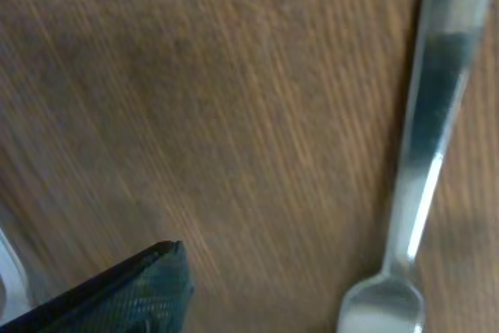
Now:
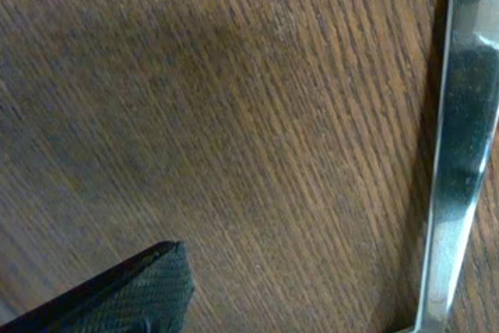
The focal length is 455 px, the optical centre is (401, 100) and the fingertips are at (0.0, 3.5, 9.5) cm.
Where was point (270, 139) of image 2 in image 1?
[271, 98]
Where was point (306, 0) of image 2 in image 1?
out of view
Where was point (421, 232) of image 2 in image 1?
[392, 187]
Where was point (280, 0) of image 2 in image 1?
out of view
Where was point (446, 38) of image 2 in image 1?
[420, 23]
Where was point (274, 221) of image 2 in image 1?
[269, 172]
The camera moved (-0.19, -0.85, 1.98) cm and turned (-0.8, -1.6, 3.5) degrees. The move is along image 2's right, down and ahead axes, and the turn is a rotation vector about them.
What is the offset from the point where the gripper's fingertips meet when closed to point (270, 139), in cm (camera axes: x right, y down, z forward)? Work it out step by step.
Same point in image 1: (271, 98)
Lens distortion: small
Without the rotation = (271, 98) rotated by (0.8, 1.6, -3.5) degrees = (285, 99)
Disparity in y = 99 - 139 = -40 px
Pixels from centre = 99 - 100 = -1 px
Depth = (focal length * move down - pixels from centre * move ahead) / disparity = (455 * (-0.85) - (-1) * 1.98) / (-40) = (-386.75 - (-1.98)) / (-40) = -384.77 / (-40) = 9.6 cm
Right of the camera = (x - centre x) * depth / focal length = (270 - 401) * 9.6 / 455 = -2.8 cm
Down from the camera = (y - centre y) * depth / focal length = (139 - 100) * 9.6 / 455 = 0.8 cm
Offset = (right, down, depth) - fingertips = (-2.8, 0.8, 9.6) - (0.0, 3.5, 9.5) = (-2.8, -2.7, 0.1) cm
Between the fingers? no
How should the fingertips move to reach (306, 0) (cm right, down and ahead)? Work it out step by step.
Same point in image 1: out of view, so can't triangulate
Depth by eye: about 8.6 cm
Right of the camera = (x - centre x) * depth / focal length = (306 - 401) * 8.6 / 455 = -1.8 cm
Down from the camera = (y - centre y) * depth / focal length = (0 - 100) * 8.6 / 455 = -1.9 cm
Offset = (right, down, depth) - fingertips = (-1.8, -1.9, 8.6) - (0.0, 3.5, 9.5) = (-1.8, -5.4, -0.9) cm
Between the fingers? no
